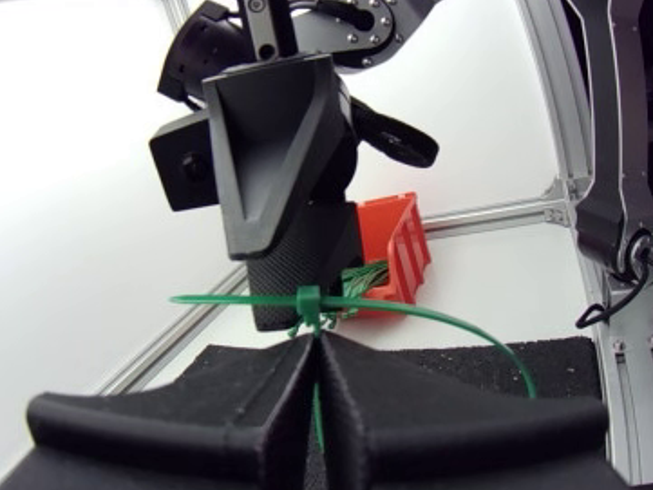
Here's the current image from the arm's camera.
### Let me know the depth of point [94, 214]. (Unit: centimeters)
65.0 cm

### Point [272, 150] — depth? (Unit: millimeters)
138 mm

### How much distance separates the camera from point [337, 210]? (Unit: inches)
6.8 in

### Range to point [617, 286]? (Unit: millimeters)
318 mm

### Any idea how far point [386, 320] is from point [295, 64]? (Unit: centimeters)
50.7 cm

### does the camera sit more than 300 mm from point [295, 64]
no

